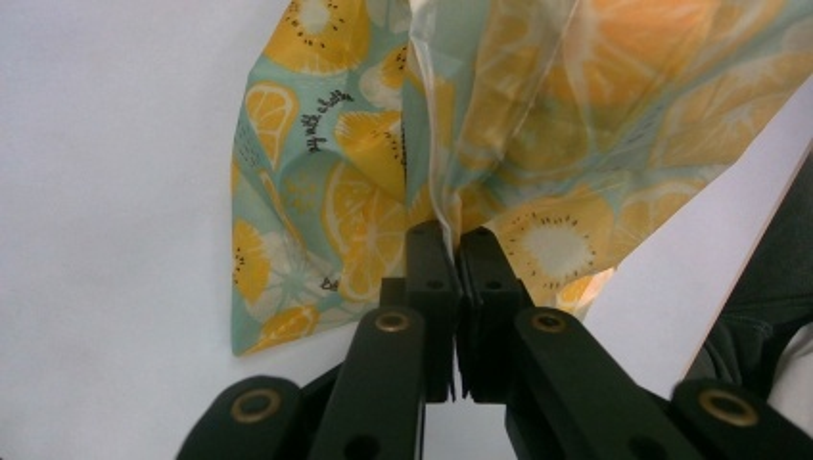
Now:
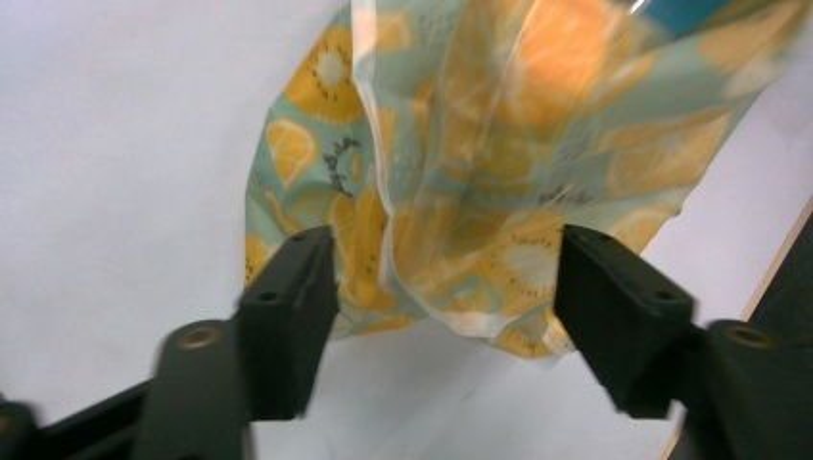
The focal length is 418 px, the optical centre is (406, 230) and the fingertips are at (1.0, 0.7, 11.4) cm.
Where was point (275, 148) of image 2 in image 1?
[254, 121]
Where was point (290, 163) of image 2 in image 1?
[270, 136]
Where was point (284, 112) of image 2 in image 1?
[264, 74]
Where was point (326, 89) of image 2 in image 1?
[310, 37]
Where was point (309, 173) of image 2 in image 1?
[290, 143]
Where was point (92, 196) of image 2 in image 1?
[39, 179]
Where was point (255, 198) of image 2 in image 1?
[249, 180]
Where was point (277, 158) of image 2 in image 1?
[259, 133]
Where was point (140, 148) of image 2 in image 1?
[93, 121]
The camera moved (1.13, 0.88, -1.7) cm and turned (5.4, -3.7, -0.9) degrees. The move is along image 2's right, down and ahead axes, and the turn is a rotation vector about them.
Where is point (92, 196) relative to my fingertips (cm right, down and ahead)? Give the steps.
Match in image 1: (39, 179)
Lens distortion: small
Corrected for the turn = (39, 179) rotated by (-5.4, 3.7, 0.9) degrees = (87, 215)
Disparity in y = 215 − 196 = 19 px
Pixels from centre = 215 − 230 = -15 px
Depth = (focal length × move down − pixels from centre × move ahead) ÷ disparity = (418 × 0.88 − (-15) × (-1.7)) ÷ 19 = (367.84 − 25.5) ÷ 19 = 342.34 ÷ 19 = 18.0 cm
Right of the camera ≈ -13.7 cm
Down from the camera ≈ -1.5 cm
Offset = (right, down, depth) − fingertips = (-13.7, -1.5, 18.0) − (1.0, 0.7, 11.4) = (-14.7, -2.2, 6.6) cm
Would the fingertips close on that exact spot? no
